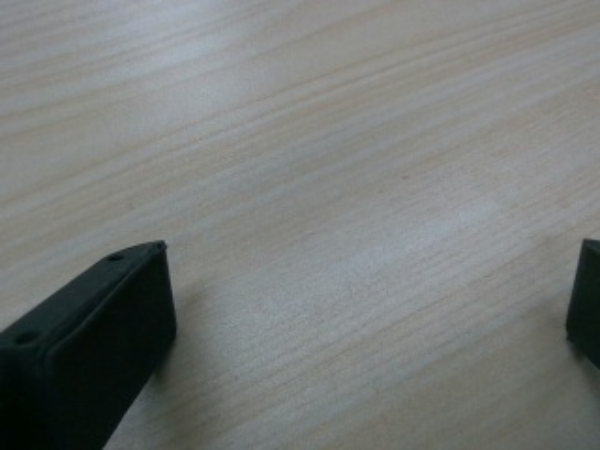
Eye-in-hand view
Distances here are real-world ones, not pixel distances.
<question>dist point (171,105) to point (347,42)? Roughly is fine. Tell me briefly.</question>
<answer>Just about 0.06 metres.</answer>
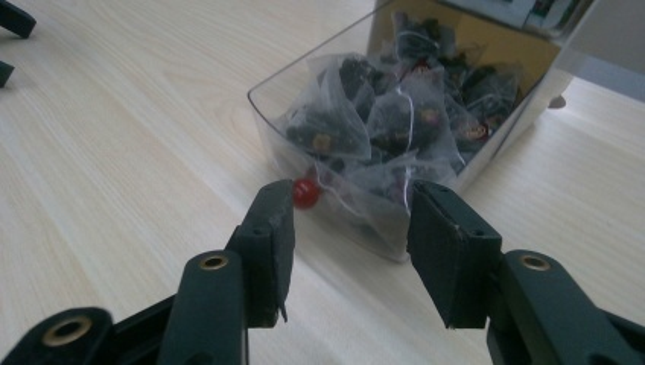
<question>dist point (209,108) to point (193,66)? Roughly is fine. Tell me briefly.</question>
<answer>Just about 0.08 metres.</answer>
